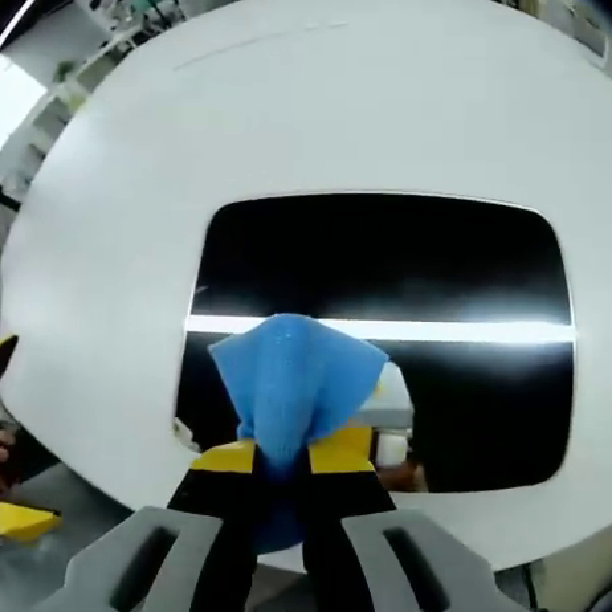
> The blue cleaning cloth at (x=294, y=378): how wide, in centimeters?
5.4
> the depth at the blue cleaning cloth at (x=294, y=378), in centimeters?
10.0
